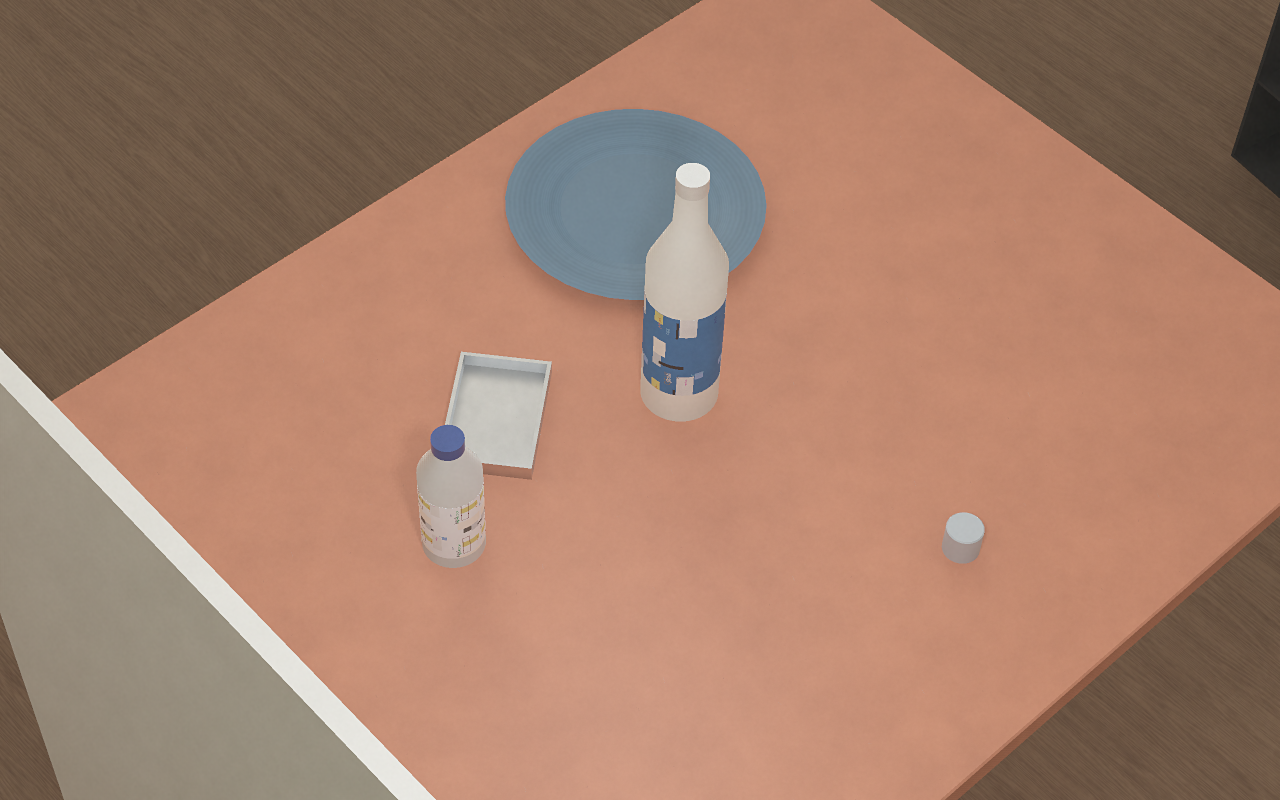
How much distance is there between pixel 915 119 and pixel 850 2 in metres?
0.193

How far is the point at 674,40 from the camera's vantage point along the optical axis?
2.582m

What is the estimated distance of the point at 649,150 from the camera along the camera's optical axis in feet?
8.096

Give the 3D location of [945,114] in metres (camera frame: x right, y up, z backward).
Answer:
(0.329, 0.307, -2.521)

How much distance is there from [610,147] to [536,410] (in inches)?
14.06

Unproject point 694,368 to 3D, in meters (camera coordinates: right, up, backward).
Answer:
(0.051, 0.029, -2.190)

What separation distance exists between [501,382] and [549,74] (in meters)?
1.568

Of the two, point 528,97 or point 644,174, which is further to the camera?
point 528,97

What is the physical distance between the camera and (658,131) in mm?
2478

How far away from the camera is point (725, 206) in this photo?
95.14 inches

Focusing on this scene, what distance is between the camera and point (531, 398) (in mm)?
2260

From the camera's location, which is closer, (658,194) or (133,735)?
(133,735)

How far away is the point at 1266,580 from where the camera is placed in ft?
10.438

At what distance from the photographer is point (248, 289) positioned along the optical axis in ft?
7.679

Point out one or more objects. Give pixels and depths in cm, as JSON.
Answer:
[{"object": "bottle", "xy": [684, 307], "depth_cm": 211.9}]

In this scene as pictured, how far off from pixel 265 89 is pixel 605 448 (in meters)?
1.680

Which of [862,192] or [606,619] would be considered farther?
[862,192]

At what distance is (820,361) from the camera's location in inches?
90.64
